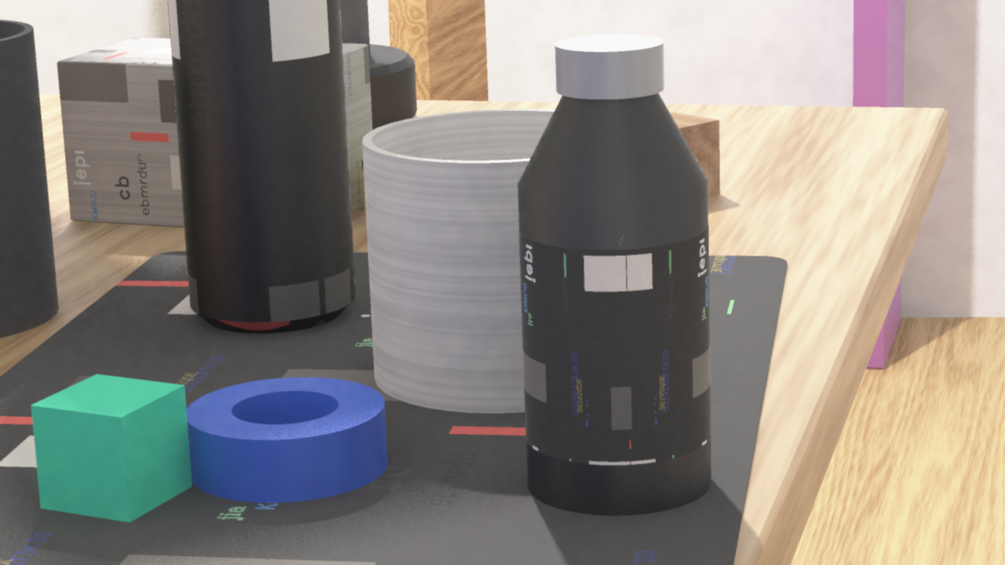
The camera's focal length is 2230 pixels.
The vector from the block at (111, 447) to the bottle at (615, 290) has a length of fifteen centimetres.
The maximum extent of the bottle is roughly thirteen centimetres.
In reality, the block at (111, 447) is four centimetres wide.
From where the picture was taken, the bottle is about sixty centimetres away.
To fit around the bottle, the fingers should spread five centimetres.
